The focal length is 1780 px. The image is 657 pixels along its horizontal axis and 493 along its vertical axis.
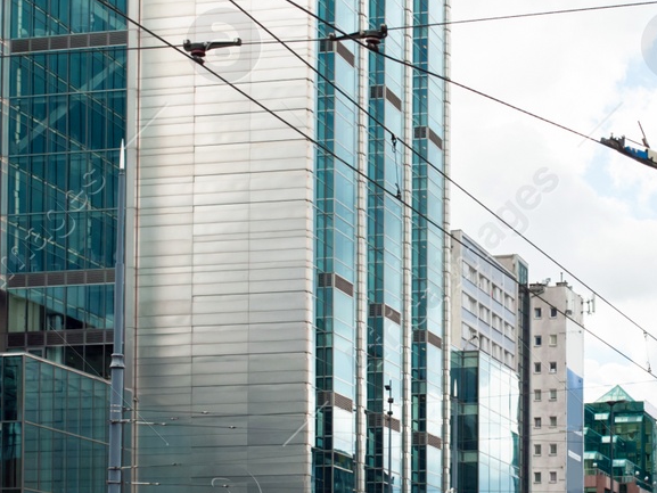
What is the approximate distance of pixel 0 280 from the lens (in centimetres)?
8050

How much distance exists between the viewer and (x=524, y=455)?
39.8 meters

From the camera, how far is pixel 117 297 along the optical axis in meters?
37.9

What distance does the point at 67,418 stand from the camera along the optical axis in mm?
76851

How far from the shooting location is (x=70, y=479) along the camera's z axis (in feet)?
250

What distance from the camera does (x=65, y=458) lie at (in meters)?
76.3

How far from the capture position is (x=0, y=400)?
73894 mm
